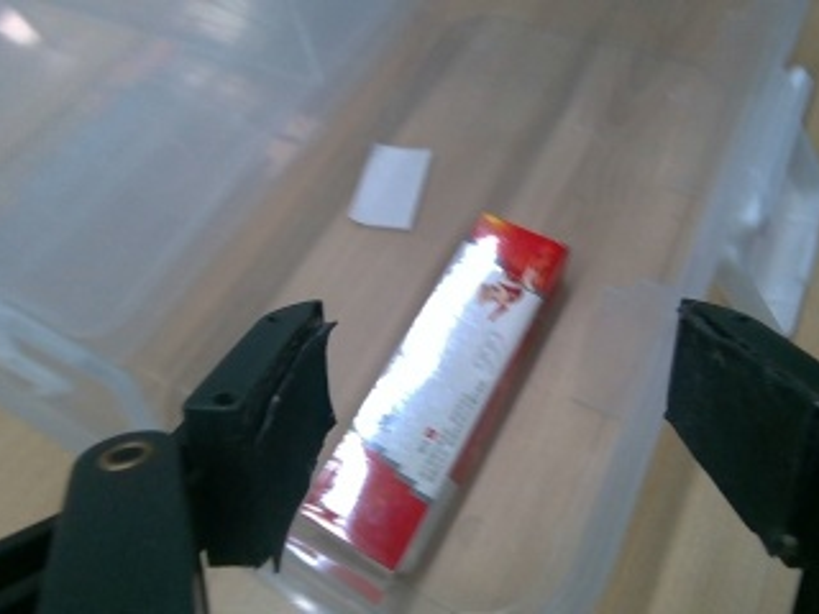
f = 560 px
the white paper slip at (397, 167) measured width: 3.2 centimetres.
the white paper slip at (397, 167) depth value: 30.0 centimetres.
